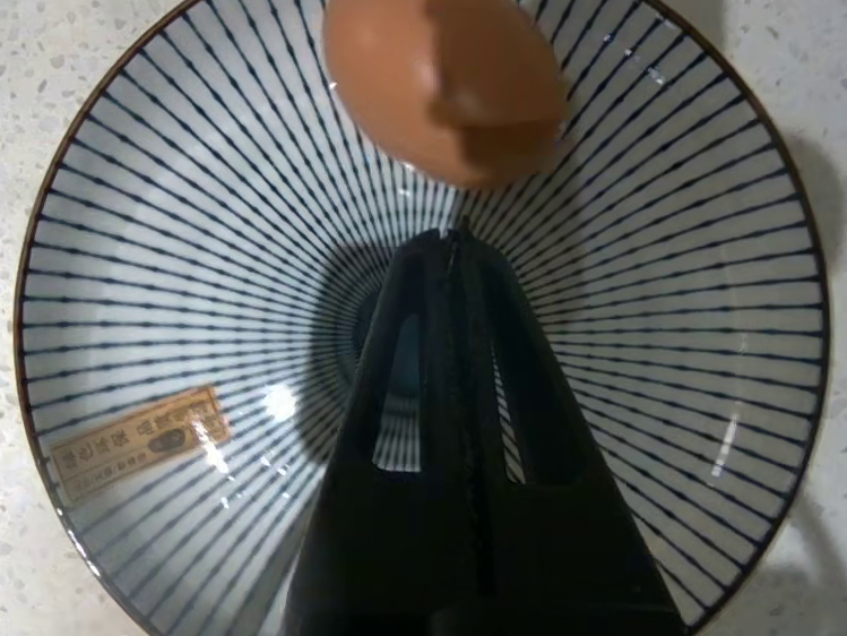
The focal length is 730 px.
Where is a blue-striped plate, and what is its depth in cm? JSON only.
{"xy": [158, 280], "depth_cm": 18.1}
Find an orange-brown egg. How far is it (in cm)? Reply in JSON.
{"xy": [440, 72], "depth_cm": 15.0}
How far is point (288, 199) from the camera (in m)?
0.18
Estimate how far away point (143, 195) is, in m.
0.17
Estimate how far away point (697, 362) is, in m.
0.18
